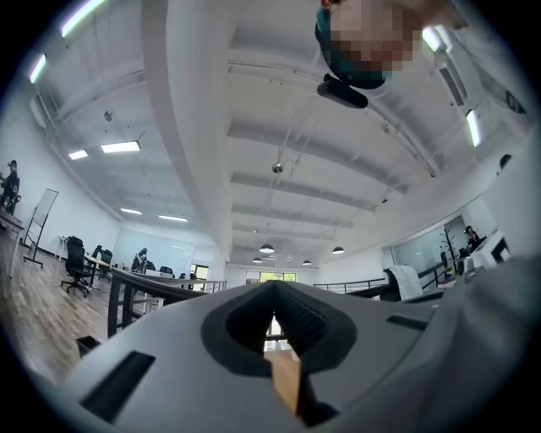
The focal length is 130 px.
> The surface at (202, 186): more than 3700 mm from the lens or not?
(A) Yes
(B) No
B
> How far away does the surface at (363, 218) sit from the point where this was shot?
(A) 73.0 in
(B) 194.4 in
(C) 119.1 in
B
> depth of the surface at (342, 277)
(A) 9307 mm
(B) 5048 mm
B
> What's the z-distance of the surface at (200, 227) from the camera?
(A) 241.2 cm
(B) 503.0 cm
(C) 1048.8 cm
B
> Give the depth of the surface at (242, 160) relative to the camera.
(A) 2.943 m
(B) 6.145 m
A
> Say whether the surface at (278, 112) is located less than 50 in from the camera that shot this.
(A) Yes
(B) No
B
